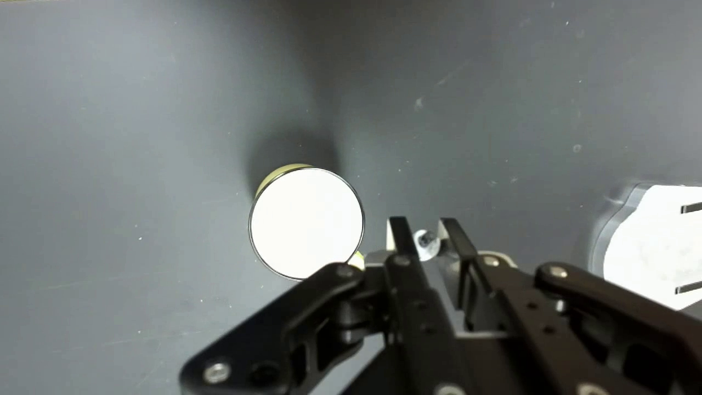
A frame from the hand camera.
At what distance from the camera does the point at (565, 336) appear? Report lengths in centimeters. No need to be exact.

About 9 cm.

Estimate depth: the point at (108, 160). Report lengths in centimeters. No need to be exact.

I'd say 36 cm.

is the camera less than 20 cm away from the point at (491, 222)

no

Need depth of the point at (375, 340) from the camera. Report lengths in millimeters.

I'd estimate 467 mm.

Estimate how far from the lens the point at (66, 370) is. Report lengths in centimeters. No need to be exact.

Roughly 39 cm from the viewpoint.

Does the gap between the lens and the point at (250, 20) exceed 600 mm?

no

